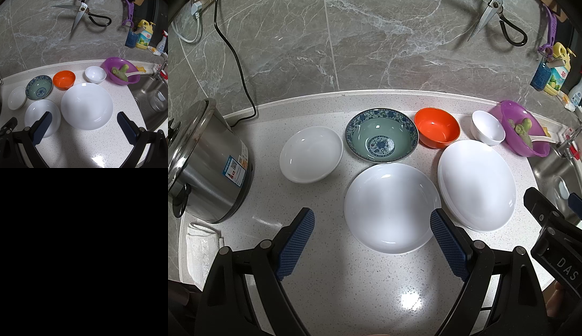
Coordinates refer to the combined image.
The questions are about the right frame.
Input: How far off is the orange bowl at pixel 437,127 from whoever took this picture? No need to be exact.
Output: 39 cm.
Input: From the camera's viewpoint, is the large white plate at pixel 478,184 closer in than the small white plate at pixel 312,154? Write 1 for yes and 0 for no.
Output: 1
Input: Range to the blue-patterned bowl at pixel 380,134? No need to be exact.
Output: 37 cm.
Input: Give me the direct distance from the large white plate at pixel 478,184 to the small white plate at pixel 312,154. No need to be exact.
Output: 37 cm.
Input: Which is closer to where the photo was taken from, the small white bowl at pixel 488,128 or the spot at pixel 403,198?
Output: The spot at pixel 403,198.
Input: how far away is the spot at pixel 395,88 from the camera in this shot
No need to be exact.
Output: 37 cm.
